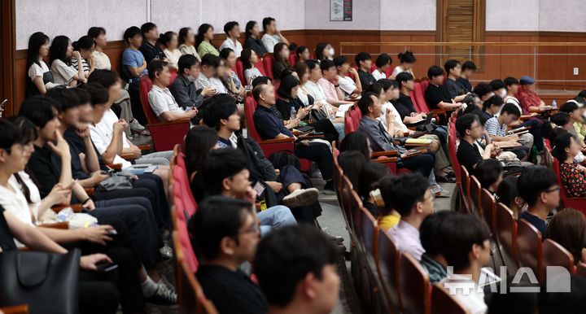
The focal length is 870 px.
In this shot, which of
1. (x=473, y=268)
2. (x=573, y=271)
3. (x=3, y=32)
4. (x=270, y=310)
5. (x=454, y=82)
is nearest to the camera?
(x=270, y=310)

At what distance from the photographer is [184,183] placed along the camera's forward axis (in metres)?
3.94

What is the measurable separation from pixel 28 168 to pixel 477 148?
3340 millimetres

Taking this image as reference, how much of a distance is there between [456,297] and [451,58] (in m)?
11.3

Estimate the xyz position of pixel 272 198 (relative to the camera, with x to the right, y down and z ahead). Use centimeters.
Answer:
(-11, 23, 484)

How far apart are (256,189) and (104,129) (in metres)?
1.14

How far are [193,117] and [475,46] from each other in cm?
778

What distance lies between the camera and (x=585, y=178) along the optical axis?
18.7 ft

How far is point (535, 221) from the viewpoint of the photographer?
14.0 feet

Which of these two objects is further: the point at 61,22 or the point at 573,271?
the point at 61,22

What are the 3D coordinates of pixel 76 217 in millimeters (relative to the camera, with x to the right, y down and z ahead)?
(-890, 250, 3602)

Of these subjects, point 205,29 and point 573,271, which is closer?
point 573,271

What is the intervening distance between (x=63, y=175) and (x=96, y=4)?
4.68 m

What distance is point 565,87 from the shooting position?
13.1 m

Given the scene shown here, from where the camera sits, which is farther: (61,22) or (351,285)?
(61,22)

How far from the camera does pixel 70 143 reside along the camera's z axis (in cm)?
442

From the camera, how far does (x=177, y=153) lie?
14.6 feet

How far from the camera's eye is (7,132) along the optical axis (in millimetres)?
3344

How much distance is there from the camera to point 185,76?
7426 mm

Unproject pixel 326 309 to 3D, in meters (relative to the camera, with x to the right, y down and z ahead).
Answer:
(0.08, 0.37, 2.10)

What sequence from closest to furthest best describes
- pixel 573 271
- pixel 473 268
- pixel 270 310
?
1. pixel 270 310
2. pixel 473 268
3. pixel 573 271

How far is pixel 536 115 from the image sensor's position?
29.8ft

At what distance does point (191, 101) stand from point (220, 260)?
4.79 meters
